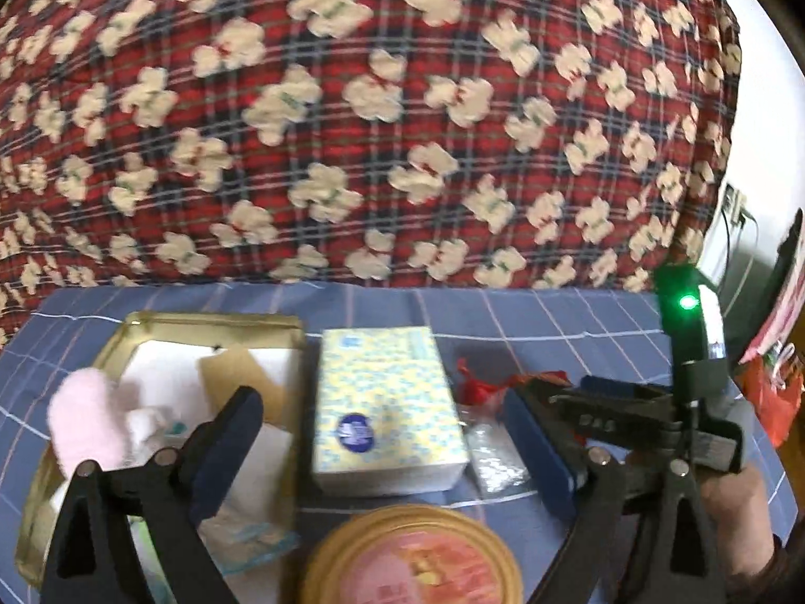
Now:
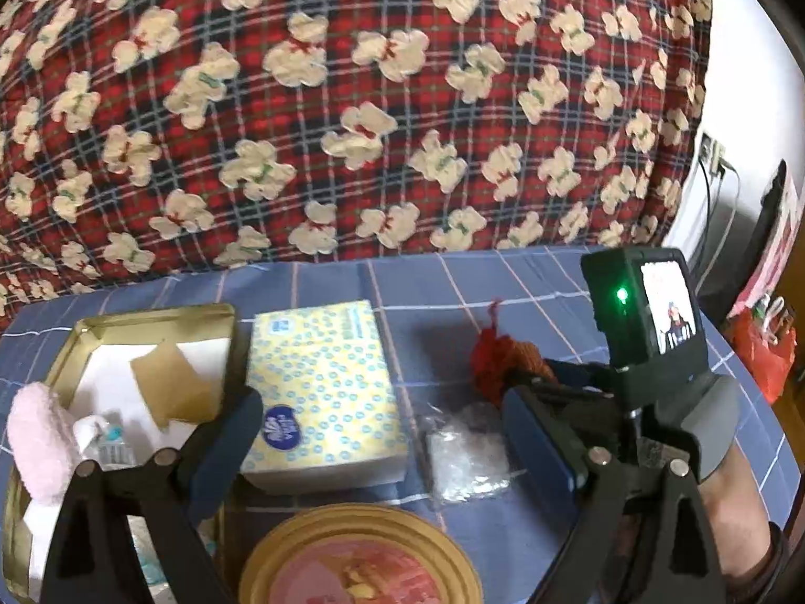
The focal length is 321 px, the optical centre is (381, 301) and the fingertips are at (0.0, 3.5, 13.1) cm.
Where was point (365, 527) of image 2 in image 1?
[432, 522]
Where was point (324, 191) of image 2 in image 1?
[385, 220]
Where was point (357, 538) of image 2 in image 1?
[426, 531]
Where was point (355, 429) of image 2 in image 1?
[424, 437]
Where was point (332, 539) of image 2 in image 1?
[402, 533]
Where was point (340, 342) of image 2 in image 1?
[408, 361]
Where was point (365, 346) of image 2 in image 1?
[430, 367]
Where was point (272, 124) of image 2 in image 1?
[346, 152]
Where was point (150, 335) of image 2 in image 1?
[203, 337]
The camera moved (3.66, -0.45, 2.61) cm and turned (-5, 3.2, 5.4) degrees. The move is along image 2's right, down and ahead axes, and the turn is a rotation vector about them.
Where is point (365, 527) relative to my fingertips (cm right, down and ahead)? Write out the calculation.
Match in image 1: (432, 522)
Lens distortion: too large to triangulate
Estimated depth ≈ 12.1 cm
Right of the camera ≈ -0.7 cm
Down from the camera ≈ 10.4 cm
From the fingertips = (right, down, depth) − fingertips = (-0.7, 10.4, 12.1) − (0.0, 3.5, 13.1) = (-0.7, 6.9, -1.0) cm
Between the fingers? no
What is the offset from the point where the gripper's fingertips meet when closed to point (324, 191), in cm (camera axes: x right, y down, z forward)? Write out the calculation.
Match in image 1: (385, 220)
Lens distortion: too large to triangulate
Estimated depth ≈ 33.0 cm
Right of the camera ≈ -6.1 cm
Down from the camera ≈ -12.0 cm
From the fingertips = (right, down, depth) − fingertips = (-6.1, -12.0, 33.0) − (0.0, 3.5, 13.1) = (-6.1, -15.5, 19.9) cm
Between the fingers? no
